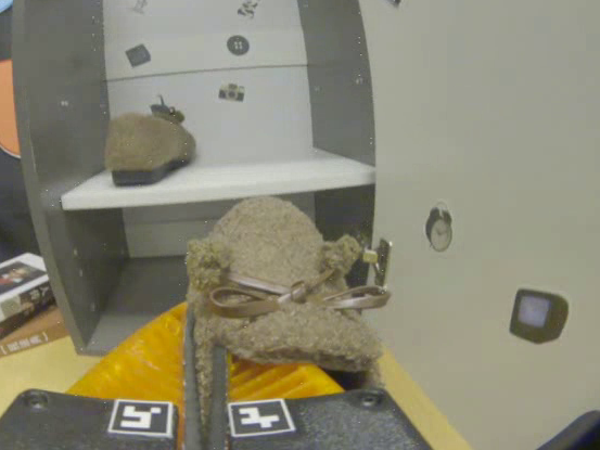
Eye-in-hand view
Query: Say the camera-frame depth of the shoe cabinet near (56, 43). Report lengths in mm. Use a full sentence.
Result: The shoe cabinet near (56, 43) lies at roughly 266 mm from the camera.
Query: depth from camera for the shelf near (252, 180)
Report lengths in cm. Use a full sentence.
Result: Seen from the camera, the shelf near (252, 180) lies at a depth of 36.5 cm.
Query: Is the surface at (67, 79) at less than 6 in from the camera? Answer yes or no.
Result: No
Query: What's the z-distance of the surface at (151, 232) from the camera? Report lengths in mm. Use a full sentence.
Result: The camera is separated from the surface at (151, 232) by 542 mm.
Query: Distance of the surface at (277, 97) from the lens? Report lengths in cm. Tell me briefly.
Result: The depth of the surface at (277, 97) is 55.5 cm.
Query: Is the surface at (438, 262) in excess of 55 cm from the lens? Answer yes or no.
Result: No
